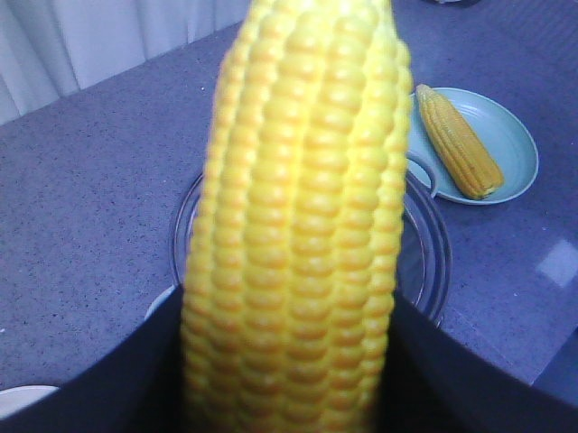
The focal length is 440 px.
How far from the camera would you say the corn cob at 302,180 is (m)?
~0.085 m

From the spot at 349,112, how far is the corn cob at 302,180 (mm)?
~16 mm

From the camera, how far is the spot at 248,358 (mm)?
~85 mm

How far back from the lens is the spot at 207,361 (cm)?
~8.8 cm

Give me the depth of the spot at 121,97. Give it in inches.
~24.4 in

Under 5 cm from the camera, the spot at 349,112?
no

